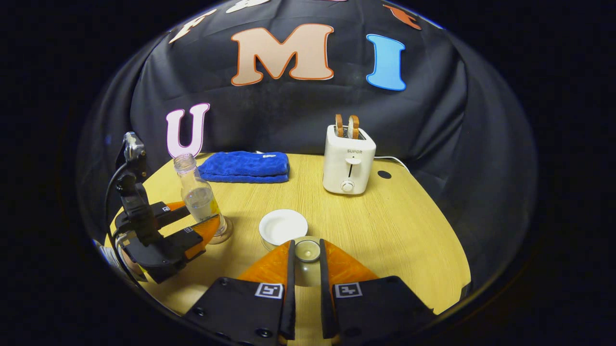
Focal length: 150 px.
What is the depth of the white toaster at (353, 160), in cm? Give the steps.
True span ≈ 12.4 cm
Endpoints: (324, 158), (372, 162)
Span in pixels = √((372 - 324)² + (162 - 158)²) = 48 px
Depth = focal length · true span / span in pixels = 150 · 12.4 / 48 = 38.8 cm
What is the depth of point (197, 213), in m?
0.208
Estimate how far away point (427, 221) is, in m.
0.328
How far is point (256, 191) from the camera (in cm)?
43.2
